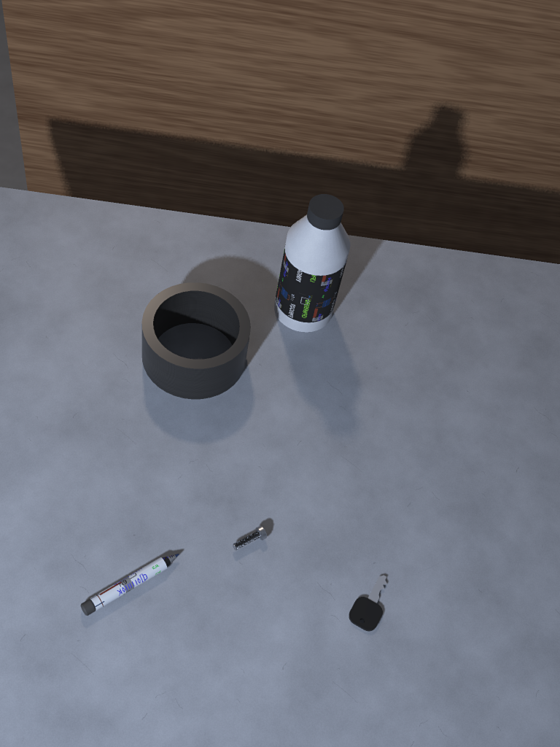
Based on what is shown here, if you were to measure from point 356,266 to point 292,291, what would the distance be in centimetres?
12.1

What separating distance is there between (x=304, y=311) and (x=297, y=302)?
0.041ft

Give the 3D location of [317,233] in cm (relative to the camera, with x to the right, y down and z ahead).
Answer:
(3.2, -12.0, 79.6)

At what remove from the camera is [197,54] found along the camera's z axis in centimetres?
117.6

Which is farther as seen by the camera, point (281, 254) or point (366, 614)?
point (281, 254)

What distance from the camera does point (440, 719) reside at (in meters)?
0.695

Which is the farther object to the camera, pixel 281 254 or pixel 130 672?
pixel 281 254

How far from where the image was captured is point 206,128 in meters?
1.272

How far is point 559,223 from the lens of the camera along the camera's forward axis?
4.502 feet

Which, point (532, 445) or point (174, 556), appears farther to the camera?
point (532, 445)

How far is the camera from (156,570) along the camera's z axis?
72.4 cm

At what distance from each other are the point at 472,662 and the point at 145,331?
1.253 ft

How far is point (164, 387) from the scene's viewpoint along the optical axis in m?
0.825

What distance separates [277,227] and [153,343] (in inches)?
9.09

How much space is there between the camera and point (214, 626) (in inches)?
28.11

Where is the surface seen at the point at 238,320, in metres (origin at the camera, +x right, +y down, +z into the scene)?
(-0.037, -0.047, 0.825)

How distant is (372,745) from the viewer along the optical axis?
2.224ft
